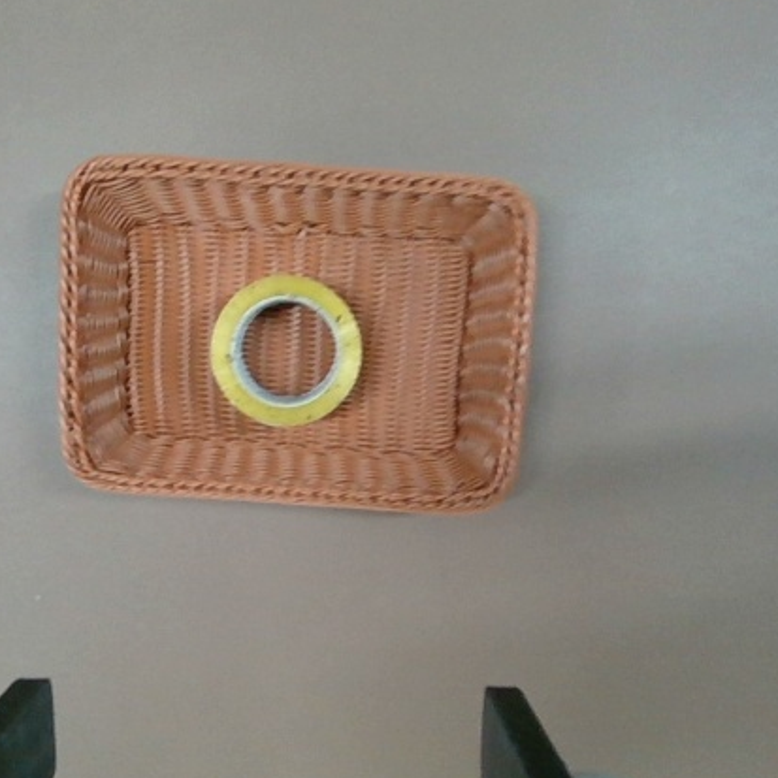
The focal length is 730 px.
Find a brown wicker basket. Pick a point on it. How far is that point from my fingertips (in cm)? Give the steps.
Where the fingertips would meet: pixel (269, 726), depth ≈ 16.4 cm
Brown wicker basket: pixel (428, 255), depth ≈ 58.3 cm
Ahead = object depth - fingertip depth = 58.3 - 16.4 = 41.9 cm
Right of the fingertips ≈ 10.1 cm
Down from the fingertips ≈ -21.8 cm
Total distance = √(ahead² + right² + down²) = √(41.9² + 10.1² + (-21.8)²) = 48.3 cm
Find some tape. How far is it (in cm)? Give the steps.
Location: (277, 291)
Edges: (286, 275), (286, 426)
Apparent size = 426 - 275 = 151 px
Actual size ≈ 11.3 cm
Depth = focal length · actual size / apparent size = 730 · 11.3 / 151 = 54.6 cm
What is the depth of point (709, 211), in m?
0.582
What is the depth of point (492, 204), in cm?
53.0
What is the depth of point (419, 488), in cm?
56.9
